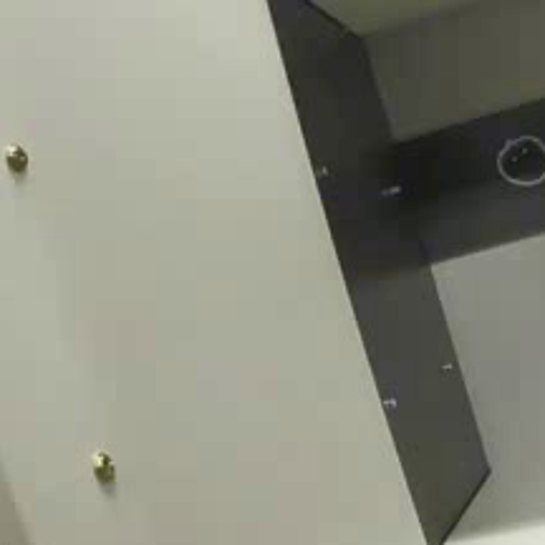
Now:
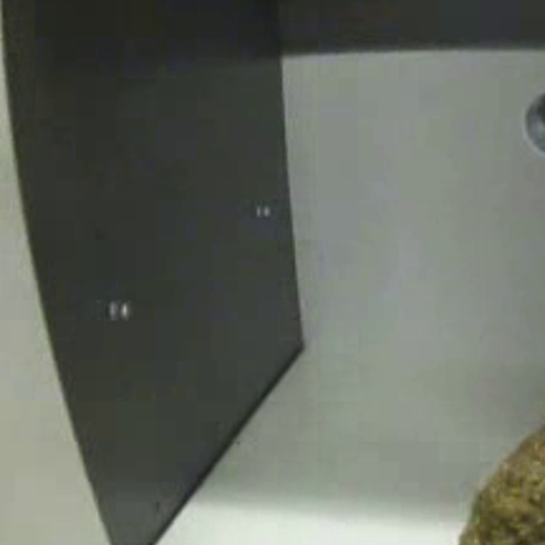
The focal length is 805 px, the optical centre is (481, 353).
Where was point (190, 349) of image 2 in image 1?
[416, 435]
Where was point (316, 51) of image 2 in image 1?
[452, 256]
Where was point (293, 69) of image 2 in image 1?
[440, 271]
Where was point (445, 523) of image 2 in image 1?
out of view
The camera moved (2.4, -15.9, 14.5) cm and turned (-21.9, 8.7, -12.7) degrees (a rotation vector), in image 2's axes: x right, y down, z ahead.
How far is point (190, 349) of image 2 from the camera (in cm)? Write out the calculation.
Same point in image 1: (416, 435)
Lens distortion: too large to triangulate
Depth by eye ≈ 37.1 cm
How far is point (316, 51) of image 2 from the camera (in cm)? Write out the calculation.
Same point in image 1: (452, 256)
Lens distortion: too large to triangulate
Depth by eye ≈ 45.2 cm
